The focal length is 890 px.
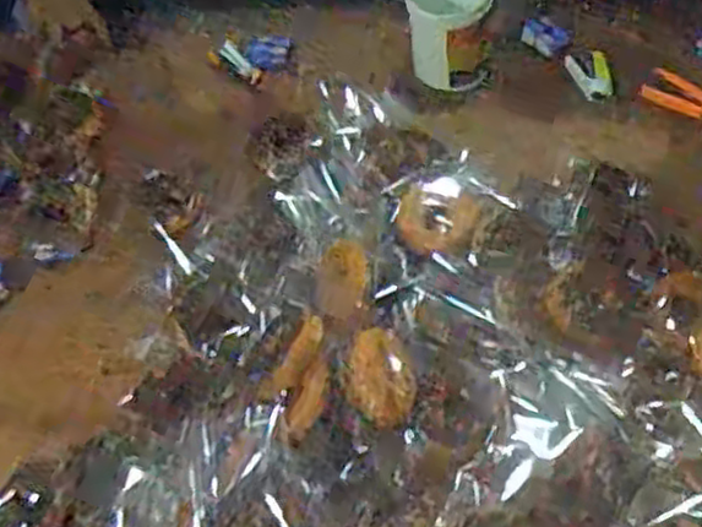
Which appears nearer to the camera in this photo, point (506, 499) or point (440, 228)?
point (506, 499)

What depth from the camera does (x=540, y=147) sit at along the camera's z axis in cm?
102.8

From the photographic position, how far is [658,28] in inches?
42.14

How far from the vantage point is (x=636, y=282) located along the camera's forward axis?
0.874m

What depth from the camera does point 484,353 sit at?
86.8 cm

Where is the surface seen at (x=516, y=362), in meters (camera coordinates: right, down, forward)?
(0.165, 0.095, 0.860)

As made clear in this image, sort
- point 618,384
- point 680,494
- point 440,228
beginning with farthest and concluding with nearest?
point 440,228 → point 618,384 → point 680,494

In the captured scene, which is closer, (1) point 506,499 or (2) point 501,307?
(1) point 506,499

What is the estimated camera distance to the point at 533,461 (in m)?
0.811

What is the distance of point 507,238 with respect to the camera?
0.923 metres

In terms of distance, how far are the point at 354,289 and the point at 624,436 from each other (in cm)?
29.3

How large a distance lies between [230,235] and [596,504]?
465 millimetres

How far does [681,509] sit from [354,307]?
351 mm

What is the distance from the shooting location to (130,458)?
33.20 inches

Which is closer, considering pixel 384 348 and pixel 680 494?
pixel 680 494

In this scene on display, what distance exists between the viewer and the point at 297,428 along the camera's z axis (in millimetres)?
822

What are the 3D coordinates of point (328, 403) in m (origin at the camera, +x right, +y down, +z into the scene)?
(-0.015, 0.127, 0.835)

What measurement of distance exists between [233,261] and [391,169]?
19.6cm

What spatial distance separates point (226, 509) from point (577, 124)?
0.588 metres

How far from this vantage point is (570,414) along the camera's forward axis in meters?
0.828

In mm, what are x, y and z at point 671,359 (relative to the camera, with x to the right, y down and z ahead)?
(308, 91, 822)

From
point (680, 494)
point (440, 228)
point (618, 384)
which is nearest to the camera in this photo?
point (680, 494)

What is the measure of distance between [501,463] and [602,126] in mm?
449
